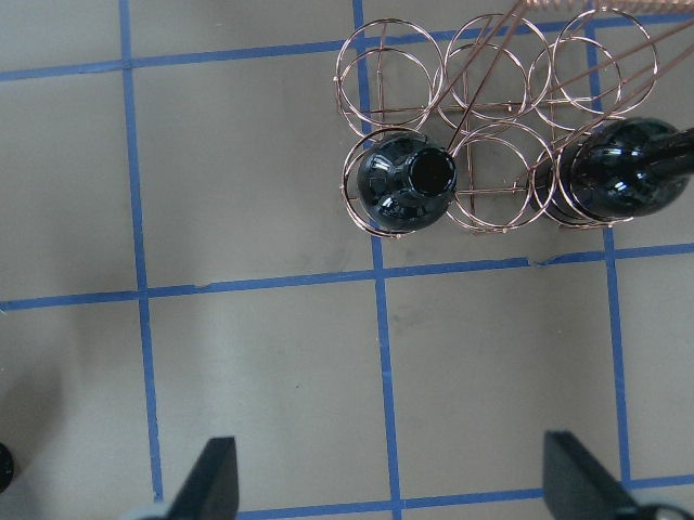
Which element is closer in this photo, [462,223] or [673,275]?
[462,223]

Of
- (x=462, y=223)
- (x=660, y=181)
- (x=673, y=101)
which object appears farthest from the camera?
(x=673, y=101)

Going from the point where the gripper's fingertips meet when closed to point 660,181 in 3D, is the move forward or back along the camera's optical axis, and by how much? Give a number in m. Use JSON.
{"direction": "forward", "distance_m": 0.168}

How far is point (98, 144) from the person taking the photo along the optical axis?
1.713 feet

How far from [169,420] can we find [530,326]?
38.6cm

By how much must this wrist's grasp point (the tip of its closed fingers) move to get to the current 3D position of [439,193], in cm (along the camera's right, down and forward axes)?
(3.6, -9.3, 10.5)

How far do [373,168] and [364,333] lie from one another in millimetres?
217

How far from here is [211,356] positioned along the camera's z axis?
522 millimetres

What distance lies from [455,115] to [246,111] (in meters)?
0.216

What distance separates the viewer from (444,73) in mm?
509

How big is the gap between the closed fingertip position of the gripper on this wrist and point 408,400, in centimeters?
37.4

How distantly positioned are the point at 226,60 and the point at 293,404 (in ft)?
1.191

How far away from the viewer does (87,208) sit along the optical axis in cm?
52.3

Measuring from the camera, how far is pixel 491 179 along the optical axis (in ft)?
1.701

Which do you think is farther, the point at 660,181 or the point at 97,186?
the point at 97,186

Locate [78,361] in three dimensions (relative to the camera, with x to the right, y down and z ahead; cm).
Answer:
(-28.1, 10.5, 52.4)

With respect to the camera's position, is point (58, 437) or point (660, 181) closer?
point (660, 181)

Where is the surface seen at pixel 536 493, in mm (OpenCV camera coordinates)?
(193, 242, 520)

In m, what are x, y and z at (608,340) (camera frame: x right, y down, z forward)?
(0.267, 0.083, 0.519)

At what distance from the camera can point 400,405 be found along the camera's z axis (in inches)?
20.50

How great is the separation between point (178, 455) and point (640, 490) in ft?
1.576

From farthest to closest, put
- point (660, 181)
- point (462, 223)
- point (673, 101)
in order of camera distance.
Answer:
point (673, 101), point (462, 223), point (660, 181)

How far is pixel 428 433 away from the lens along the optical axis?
0.521m

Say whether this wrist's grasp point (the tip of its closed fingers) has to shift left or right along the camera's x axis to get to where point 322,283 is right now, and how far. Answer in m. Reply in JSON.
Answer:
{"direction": "left", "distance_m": 0.039}

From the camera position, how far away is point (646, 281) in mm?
518

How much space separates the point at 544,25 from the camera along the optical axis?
519 millimetres

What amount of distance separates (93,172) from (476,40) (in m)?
0.419
